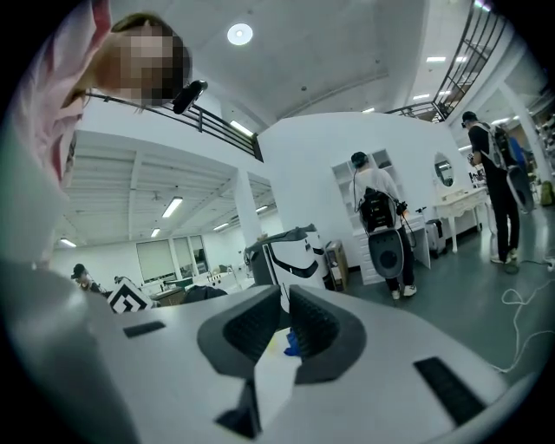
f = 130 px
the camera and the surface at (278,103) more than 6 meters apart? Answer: No
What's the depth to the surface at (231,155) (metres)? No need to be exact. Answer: 2.0 meters
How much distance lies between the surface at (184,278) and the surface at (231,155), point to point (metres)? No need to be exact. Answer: 5.3 meters
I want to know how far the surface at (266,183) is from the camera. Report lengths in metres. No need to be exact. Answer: 2.9 meters
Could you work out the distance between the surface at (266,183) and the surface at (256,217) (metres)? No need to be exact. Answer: 1.2 meters
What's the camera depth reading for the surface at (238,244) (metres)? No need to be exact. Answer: 6.3 meters
